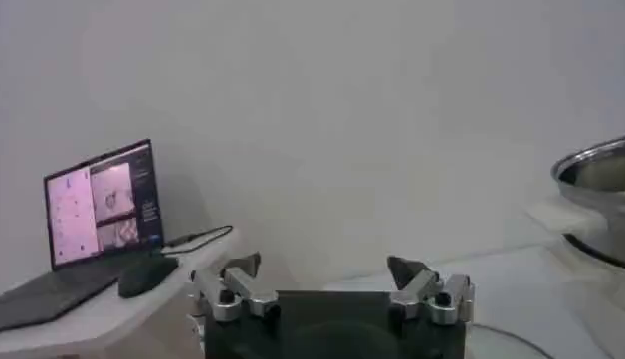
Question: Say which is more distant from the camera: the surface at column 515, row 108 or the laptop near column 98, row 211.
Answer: the laptop near column 98, row 211

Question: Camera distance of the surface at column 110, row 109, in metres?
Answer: Maybe 0.869 metres.

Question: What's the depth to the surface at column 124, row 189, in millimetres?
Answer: 753 millimetres, roughly.

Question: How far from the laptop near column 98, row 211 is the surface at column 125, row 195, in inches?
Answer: Estimated: 3.7 inches.

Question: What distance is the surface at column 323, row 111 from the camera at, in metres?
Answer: Its depth is about 0.730 metres.

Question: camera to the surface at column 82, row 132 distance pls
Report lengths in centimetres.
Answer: The depth is 90.4 centimetres.

